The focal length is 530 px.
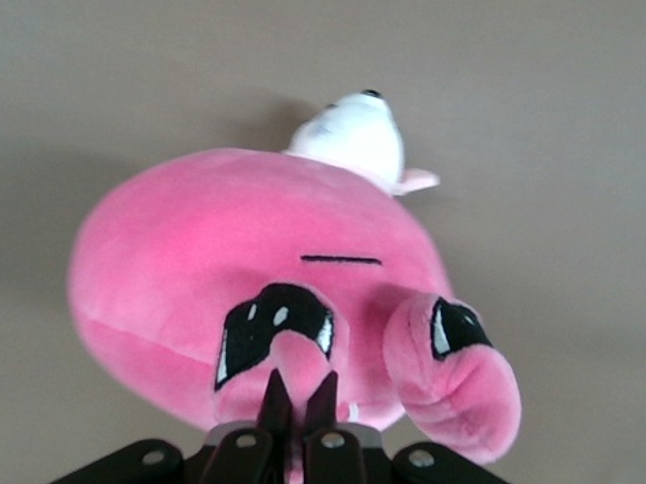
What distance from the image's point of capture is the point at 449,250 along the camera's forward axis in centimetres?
67.2

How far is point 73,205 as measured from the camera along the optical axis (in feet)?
1.84

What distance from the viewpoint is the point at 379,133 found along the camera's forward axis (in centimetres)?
46.3

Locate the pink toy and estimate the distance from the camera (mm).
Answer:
(249, 270), 200 mm

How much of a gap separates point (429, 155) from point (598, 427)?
502 mm

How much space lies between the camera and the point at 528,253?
0.70 metres

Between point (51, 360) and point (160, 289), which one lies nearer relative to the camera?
point (160, 289)

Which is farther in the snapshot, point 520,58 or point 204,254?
point 520,58

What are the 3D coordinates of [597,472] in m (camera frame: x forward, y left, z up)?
(0.810, -0.420, -0.353)

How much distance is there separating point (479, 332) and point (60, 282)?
1.709ft

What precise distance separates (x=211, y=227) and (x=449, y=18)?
512 mm

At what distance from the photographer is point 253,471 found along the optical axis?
0.11m

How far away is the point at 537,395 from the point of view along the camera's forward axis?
753 millimetres

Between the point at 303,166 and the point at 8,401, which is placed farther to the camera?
the point at 8,401

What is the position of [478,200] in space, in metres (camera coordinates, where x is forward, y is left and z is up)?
(0.666, -0.197, 0.053)

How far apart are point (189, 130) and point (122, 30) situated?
11.9 cm

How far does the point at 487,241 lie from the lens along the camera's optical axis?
68.1 centimetres

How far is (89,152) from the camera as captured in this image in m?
0.55
